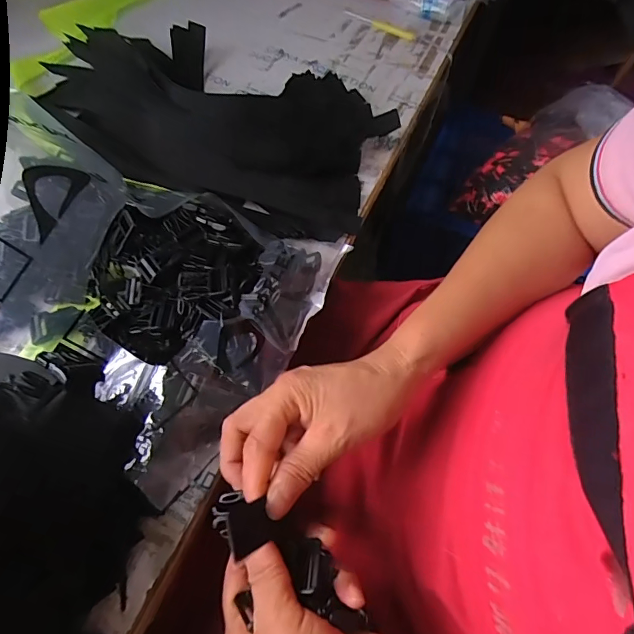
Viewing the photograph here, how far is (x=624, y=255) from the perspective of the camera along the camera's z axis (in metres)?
0.206

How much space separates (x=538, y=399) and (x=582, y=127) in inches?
21.93

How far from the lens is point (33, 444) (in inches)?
10.73

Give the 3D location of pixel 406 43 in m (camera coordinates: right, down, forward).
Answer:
(0.134, -0.407, 0.645)

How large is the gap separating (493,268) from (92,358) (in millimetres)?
332

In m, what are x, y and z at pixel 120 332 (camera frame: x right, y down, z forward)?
(-0.178, 0.014, 0.394)

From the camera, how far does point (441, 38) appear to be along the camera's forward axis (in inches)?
25.92

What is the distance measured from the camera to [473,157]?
2.550 feet

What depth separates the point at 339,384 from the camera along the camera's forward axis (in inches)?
10.71

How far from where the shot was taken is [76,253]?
433 mm

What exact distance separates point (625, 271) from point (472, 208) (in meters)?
0.534

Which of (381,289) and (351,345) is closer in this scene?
(351,345)

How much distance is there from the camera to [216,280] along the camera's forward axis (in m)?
0.397

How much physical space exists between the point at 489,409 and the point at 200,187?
360 mm

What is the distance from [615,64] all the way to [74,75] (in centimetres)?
128.9

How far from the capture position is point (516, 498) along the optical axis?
0.249 metres

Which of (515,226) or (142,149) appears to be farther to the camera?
(142,149)

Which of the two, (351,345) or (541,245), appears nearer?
(541,245)

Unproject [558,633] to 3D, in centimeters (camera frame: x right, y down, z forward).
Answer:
(12.1, 15.8, 21.7)

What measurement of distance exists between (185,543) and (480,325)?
275mm

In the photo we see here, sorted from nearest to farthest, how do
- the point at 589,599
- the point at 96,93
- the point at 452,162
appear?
the point at 589,599 < the point at 96,93 < the point at 452,162

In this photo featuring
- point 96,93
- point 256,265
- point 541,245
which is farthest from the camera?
point 96,93

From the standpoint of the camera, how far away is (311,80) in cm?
53.4
